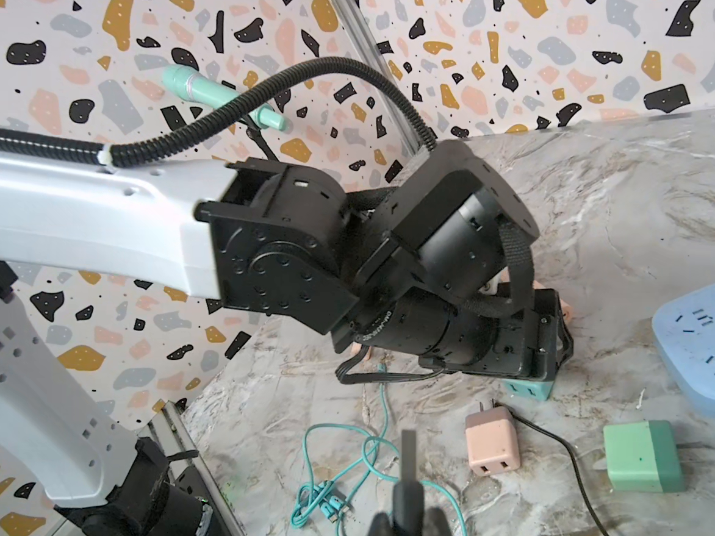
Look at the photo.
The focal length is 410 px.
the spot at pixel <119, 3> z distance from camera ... 689 mm.
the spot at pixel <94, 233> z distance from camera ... 224 mm.
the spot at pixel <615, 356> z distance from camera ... 341 mm.
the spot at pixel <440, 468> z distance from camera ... 368 mm.
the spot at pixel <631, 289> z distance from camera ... 377 mm.
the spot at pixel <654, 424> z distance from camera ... 262 mm.
